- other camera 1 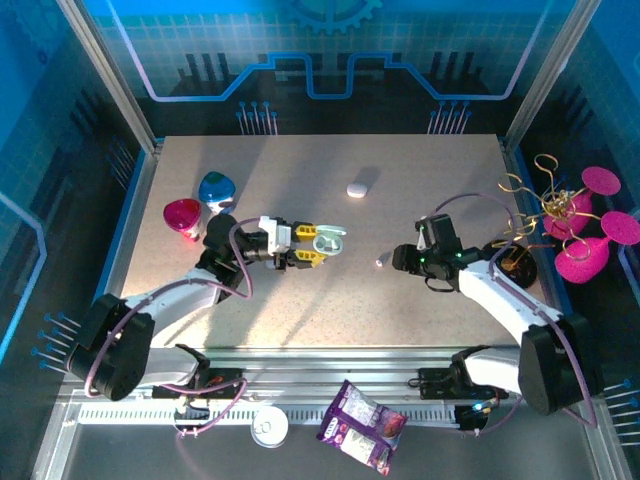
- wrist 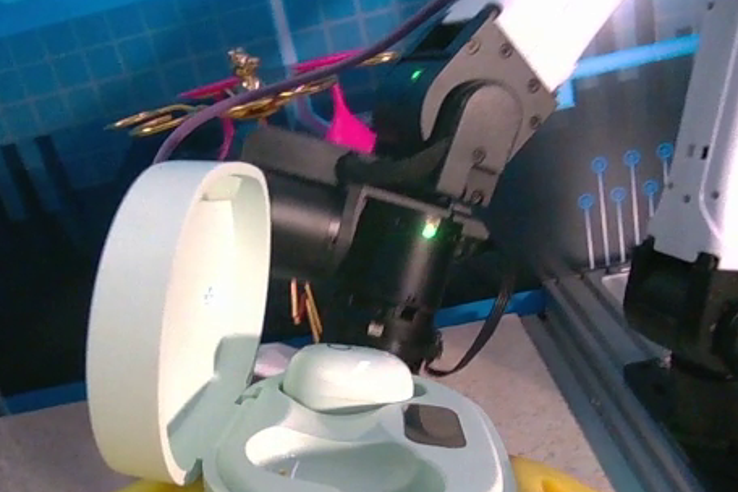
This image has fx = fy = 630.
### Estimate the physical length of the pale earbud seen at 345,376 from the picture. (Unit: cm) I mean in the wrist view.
~1.9 centimetres

